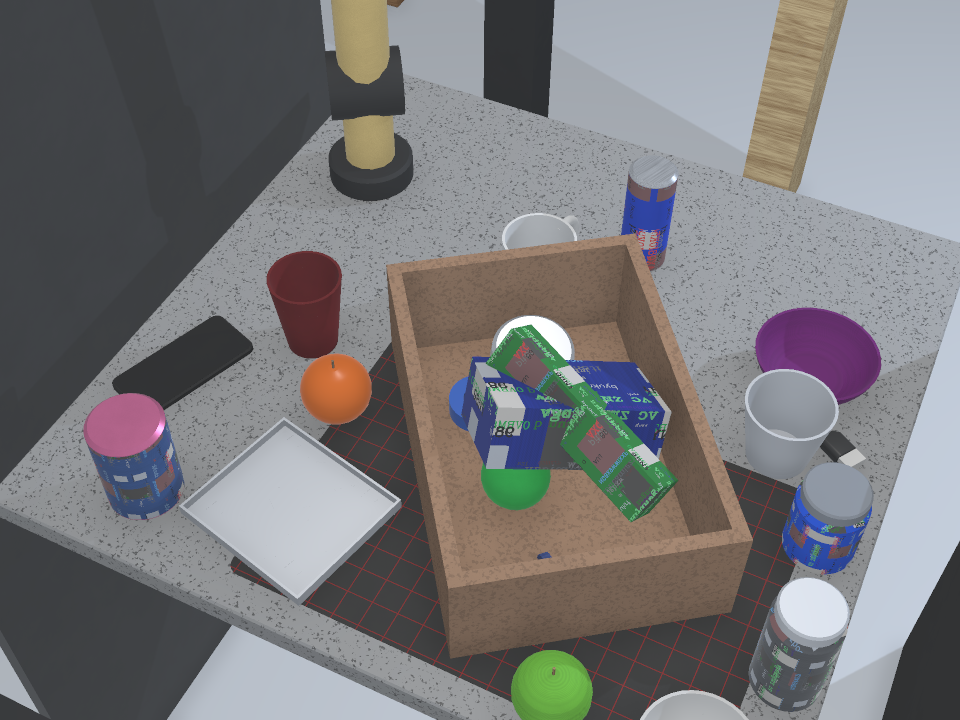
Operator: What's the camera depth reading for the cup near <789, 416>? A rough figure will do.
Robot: 1.3m.
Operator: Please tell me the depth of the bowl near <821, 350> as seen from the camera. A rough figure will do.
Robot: 1.4m.
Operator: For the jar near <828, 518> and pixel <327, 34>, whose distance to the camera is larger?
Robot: Pixel <327, 34>.
